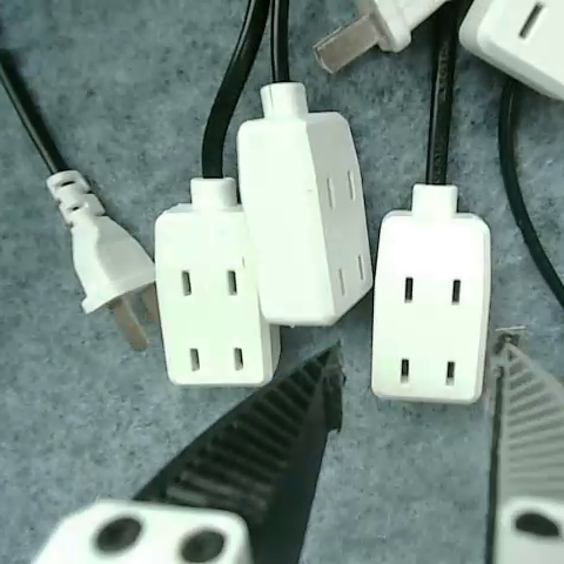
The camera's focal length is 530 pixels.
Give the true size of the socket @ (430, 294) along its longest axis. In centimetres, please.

5.6 cm, roughly.

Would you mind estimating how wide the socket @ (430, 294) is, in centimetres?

Somewhere near 2.9 cm.

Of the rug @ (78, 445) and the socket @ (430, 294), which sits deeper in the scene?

My answer is the rug.

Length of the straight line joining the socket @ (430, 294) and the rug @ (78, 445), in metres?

The distance is about 0.136 m.

